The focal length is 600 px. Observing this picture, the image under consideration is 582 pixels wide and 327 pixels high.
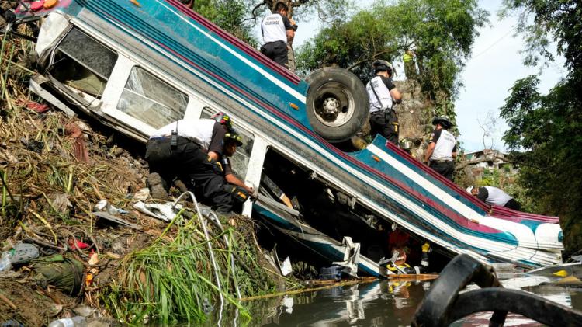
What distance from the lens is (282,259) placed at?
674 cm

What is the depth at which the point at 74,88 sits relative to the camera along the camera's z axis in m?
6.32

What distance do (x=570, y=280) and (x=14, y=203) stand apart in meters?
4.84

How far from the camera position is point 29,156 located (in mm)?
5484

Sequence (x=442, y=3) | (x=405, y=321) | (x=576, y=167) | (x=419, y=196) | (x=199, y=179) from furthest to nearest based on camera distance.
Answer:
(x=442, y=3) → (x=576, y=167) → (x=419, y=196) → (x=199, y=179) → (x=405, y=321)

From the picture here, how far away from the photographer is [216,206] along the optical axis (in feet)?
19.3

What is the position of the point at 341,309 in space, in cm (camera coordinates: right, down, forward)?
(39, 111, 455)

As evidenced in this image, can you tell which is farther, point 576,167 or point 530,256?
point 576,167

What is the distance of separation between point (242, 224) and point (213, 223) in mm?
475

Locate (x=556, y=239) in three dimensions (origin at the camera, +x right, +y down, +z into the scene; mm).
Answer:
(3253, 931, 7324)

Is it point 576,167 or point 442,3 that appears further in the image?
point 442,3

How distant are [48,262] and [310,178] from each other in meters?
3.05

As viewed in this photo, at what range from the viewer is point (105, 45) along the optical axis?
6.16 meters

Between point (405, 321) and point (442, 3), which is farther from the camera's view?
point (442, 3)

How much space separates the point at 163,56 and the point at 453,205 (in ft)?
12.6

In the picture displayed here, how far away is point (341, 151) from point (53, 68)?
3.22 meters

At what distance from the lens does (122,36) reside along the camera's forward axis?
20.4ft

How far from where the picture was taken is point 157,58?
6.27 m

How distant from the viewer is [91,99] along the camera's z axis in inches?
246

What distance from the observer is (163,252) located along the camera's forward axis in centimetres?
456

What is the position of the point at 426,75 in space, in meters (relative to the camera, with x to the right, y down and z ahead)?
(3.82, -2.47, 16.86)

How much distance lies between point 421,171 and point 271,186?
1.80m

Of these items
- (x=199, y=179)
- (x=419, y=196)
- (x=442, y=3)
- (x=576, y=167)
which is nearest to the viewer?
(x=199, y=179)
